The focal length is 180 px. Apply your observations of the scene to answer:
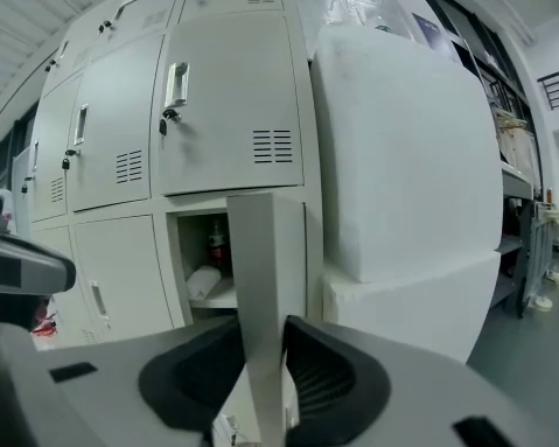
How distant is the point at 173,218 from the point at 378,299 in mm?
400

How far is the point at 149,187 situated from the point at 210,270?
11.38 inches

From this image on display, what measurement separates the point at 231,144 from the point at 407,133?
1.012 feet

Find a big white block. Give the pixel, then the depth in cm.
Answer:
[404, 165], 26.1 cm

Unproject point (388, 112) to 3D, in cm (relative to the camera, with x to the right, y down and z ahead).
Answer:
(18.6, -18.8, 25.1)

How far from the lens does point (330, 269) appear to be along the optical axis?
340mm

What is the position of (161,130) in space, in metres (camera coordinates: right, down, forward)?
(-0.187, -0.154, 0.233)

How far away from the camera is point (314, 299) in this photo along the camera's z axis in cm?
32.6

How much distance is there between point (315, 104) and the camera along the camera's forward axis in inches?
14.00

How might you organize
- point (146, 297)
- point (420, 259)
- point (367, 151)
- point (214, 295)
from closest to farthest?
point (367, 151), point (420, 259), point (146, 297), point (214, 295)

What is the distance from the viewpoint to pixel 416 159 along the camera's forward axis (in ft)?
0.86

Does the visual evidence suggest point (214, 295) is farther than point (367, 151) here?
Yes

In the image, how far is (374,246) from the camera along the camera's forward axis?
269 mm

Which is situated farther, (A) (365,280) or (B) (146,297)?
(B) (146,297)

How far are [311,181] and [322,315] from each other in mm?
263

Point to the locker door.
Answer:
[267, 281]

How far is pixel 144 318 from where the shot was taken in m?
0.31

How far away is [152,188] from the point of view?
0.950 ft

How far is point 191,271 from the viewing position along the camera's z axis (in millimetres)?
453
